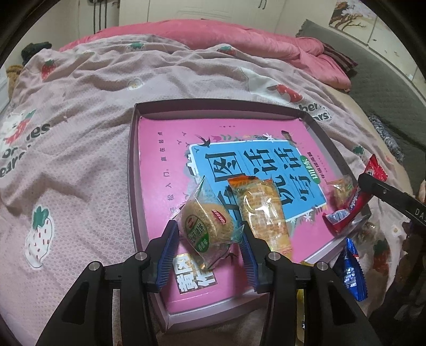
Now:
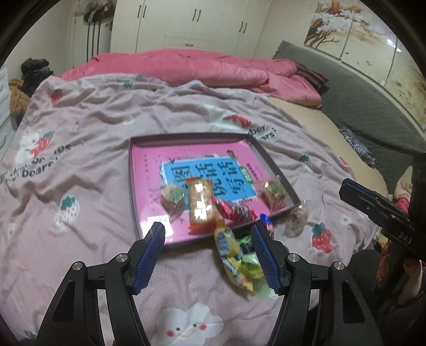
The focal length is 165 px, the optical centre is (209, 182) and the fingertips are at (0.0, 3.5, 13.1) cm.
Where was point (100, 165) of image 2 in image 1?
[85, 152]
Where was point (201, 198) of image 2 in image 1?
[265, 213]
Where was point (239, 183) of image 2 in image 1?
[306, 183]
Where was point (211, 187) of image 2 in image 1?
[274, 190]
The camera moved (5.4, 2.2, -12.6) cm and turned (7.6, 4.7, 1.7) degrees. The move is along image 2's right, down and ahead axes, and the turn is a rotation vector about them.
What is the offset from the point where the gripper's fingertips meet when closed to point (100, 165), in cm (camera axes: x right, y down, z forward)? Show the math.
Match in image 1: (85, 152)
Lens distortion: significant, but it mostly cancels in the depth
Corrected for the turn = (85, 152) rotated by (-7.6, -4.7, -1.7) degrees = (64, 177)
Shift in x = 64 - 100 = -36 px
Pixels from centre = 64 - 209 = -145 px
Depth = (focal length * move right - pixels from centre * move ahead) / shift = (165 * 5.4 - (-145) * (-12.6)) / (-36) = (891 - 1827) / (-36) = -936 / (-36) = 26.0 cm
Right of the camera: about -20.5 cm
Down from the camera: about -3.2 cm
From the fingertips = (right, down, depth) - fingertips = (-20.5, -3.2, 26.0) - (0.0, 3.5, 13.1) = (-20.5, -6.7, 12.9) cm
Would the fingertips close on that exact spot? no
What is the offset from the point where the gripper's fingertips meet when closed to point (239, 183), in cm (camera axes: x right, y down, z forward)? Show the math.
Match in image 1: (306, 183)
Lens distortion: too large to triangulate
Estimated depth: about 33.0 cm
Right of the camera = (x - centre x) * depth / focal length = (239 - 209) * 33.0 / 165 = 6.0 cm
Down from the camera = (y - centre y) * depth / focal length = (183 - 182) * 33.0 / 165 = 0.2 cm
From the fingertips = (right, down, depth) - fingertips = (6.0, 0.2, 33.0) - (0.0, 3.5, 13.1) = (6.0, -3.3, 19.9) cm
Would the fingertips close on that exact spot? no
